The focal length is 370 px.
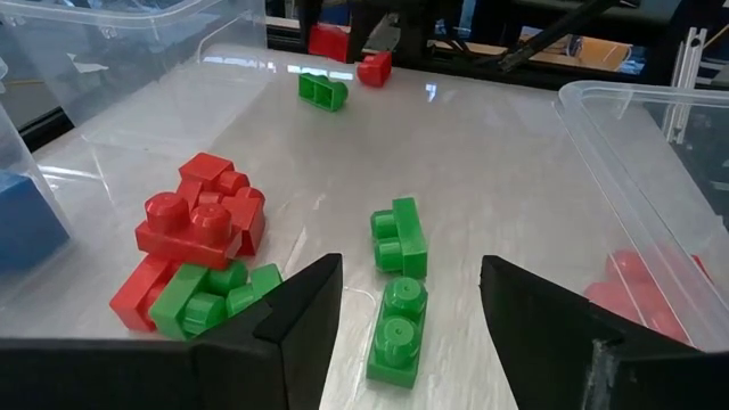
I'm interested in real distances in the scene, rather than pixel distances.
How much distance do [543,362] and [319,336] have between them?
4.6cm

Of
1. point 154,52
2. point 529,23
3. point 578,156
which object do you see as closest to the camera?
point 154,52

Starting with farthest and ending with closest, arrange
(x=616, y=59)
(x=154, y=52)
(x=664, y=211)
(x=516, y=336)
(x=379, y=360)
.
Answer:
(x=616, y=59) > (x=664, y=211) > (x=154, y=52) > (x=379, y=360) > (x=516, y=336)

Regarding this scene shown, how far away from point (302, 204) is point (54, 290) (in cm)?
20.6

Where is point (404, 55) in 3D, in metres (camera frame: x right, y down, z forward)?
(0.061, -0.253, 0.606)

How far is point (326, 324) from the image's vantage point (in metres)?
0.085

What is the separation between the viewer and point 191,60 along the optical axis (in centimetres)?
36.0

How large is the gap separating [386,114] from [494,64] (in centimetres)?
23.7

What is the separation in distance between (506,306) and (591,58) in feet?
2.557

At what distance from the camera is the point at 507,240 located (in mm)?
342

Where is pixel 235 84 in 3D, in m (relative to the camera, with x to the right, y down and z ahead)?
(-0.166, -0.155, 0.458)

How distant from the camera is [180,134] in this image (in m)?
0.388

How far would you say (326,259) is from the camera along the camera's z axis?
0.334 feet

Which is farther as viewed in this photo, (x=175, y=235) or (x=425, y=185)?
(x=425, y=185)

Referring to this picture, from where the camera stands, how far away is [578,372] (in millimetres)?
62

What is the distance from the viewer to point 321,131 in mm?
465

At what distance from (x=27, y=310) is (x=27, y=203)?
0.256ft

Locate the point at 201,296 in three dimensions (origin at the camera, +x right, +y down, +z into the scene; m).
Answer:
(-0.114, 0.060, 0.251)

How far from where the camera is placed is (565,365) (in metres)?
0.065

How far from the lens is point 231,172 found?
0.348 metres

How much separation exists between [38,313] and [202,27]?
0.280 m

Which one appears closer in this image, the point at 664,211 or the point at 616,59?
the point at 664,211

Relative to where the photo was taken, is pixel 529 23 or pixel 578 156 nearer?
pixel 578 156
